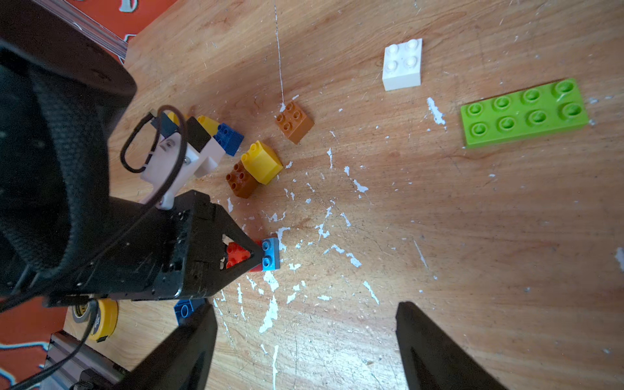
How far away from the viewer does the spot at 555,106 sit? [centimetres] Roughly is fine. Don't use digits. Answer: Fifteen centimetres
camera to the spot at 548,58 distance pls
[centimetres] Roughly is fine. Don't use digits. Answer: Sixteen centimetres
How far away does the lime plate at 523,113 sit from the point where this was shot? [centimetres] Roughly is fine. Don't use digits. Answer: Sixteen centimetres
Tell me the depth offset from the spot at 205,338 to the white brick at 401,64. [centimetres] Roughly is fine. Don't use digits. Answer: Eleven centimetres
If I drew a straight line from the spot at 205,338 to the lime plate at 523,113, how long would it be? [centimetres] Roughly is fine. Don't use digits. Answer: Twenty-three centimetres
distance from camera to the spot at 479,318? [centimetres] Roughly is fine. Don't use digits. Answer: Fifteen centimetres
How far away does the spot at 399,227 sit from the point where this was shot? [centimetres] Roughly is fine. Don't use digits. Answer: Nineteen centimetres
how far the white brick at 401,64 from the spot at 348,32
[centimetres] Roughly is fine. Don't use digits. Answer: Ten centimetres
